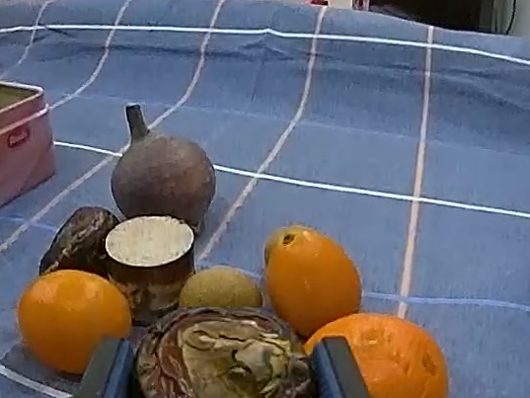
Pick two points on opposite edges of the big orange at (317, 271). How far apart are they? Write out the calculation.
Real size ≈ 3.2 cm
Edge pixels: (267, 297), (348, 256)
Size in the image = √((348 − 267)² + (297 − 256)²) = 91 px
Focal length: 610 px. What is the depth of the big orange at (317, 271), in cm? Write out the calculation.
Depth = focal length × real size / size in the image = 610 × 3.2 / 91 = 21.5 cm
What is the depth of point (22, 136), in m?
0.312
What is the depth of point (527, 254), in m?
0.261
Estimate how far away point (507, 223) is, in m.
0.288
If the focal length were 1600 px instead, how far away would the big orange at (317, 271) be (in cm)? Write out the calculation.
Depth = focal length × real size / size in the image = 1600 × 3.2 / 91 = 56.3 cm
